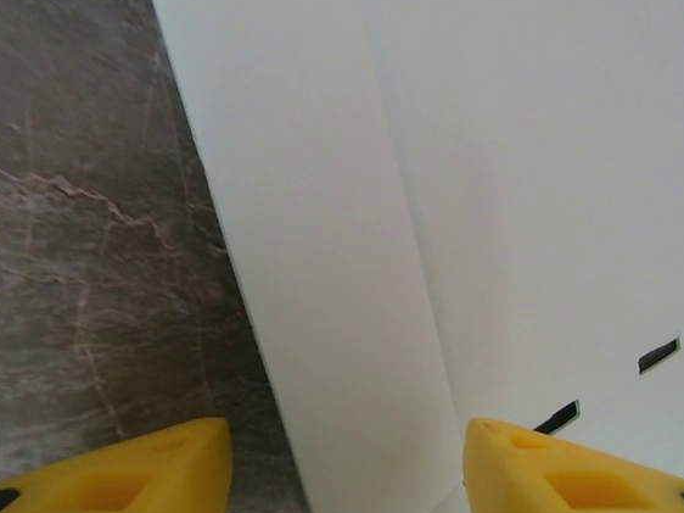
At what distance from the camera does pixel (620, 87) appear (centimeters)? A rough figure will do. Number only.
12
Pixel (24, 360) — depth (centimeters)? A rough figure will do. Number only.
8
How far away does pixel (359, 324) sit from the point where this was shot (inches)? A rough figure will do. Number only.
3
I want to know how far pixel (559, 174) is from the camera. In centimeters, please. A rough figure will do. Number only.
12
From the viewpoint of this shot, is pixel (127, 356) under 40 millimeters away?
no
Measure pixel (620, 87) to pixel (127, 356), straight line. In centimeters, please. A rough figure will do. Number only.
13
